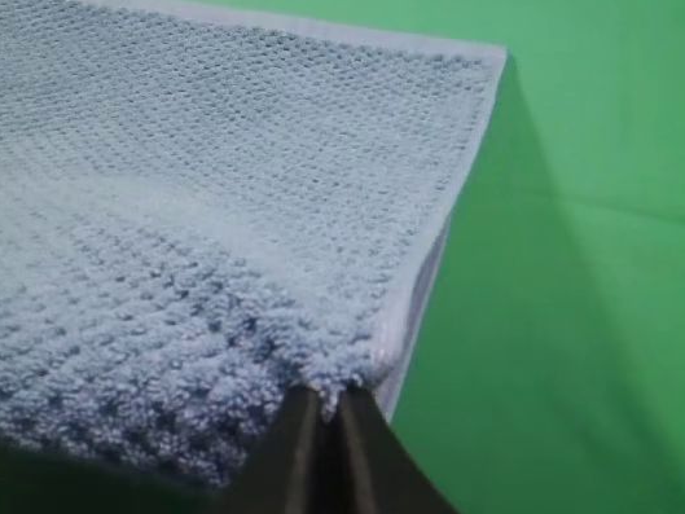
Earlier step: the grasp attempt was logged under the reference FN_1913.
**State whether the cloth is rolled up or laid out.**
Laid out, partly folded or lifted

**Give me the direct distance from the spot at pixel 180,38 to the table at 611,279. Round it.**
That's roughly 29 cm.

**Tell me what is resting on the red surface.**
The surface is green, not red, and a pale blue-grey cloth is resting on it.

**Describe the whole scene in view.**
A pale blue-grey textured cloth lies on a bright green surface, with part of it folded or lifted toward the camera. Dark gripper fingers at the bottom of the view meet the edge of the cloth. No other objects are visible on the green surface.

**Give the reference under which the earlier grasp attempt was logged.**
The earlier grasp attempt was logged under FN_1913.

